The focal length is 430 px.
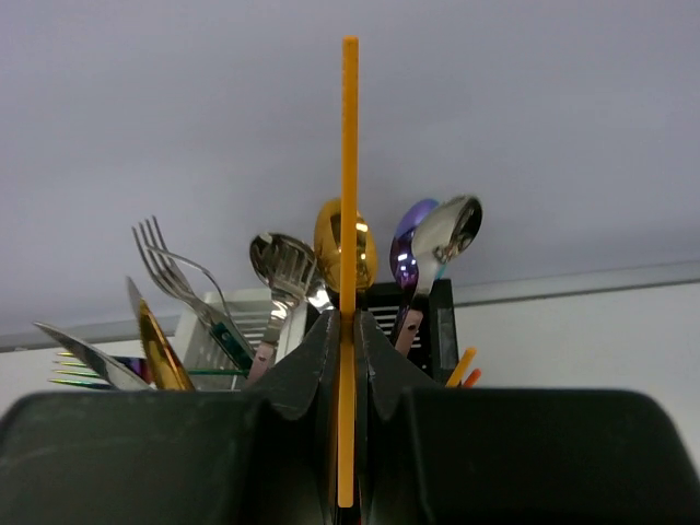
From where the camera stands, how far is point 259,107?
1.004 feet

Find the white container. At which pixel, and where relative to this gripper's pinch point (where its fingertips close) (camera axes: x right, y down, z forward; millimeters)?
(201,352), offset (-113, 51, 188)

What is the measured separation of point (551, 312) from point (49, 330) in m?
0.41

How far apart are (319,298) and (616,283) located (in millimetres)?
307

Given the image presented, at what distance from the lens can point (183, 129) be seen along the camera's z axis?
32.1cm

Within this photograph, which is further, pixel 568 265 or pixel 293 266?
pixel 568 265

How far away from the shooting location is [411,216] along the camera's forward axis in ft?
0.99

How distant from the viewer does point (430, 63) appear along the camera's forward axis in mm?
280

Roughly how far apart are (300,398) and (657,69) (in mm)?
329

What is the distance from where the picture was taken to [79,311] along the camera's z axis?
522 millimetres

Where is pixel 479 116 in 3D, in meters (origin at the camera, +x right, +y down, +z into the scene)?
(0.096, -0.104, 0.309)

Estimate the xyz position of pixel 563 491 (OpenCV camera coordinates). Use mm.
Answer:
(15, 16, 29)

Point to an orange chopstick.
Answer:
(349, 164)

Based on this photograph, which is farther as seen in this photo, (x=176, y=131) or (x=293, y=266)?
(x=176, y=131)

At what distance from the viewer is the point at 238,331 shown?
35.1 cm

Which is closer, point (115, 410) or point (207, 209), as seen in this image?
point (115, 410)

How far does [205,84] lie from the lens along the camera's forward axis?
29.3 cm

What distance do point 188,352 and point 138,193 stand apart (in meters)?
0.15

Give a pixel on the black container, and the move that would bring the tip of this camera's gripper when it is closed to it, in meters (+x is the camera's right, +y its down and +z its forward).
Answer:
(444,321), offset (0.067, 0.020, 0.145)

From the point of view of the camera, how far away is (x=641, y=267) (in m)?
0.43
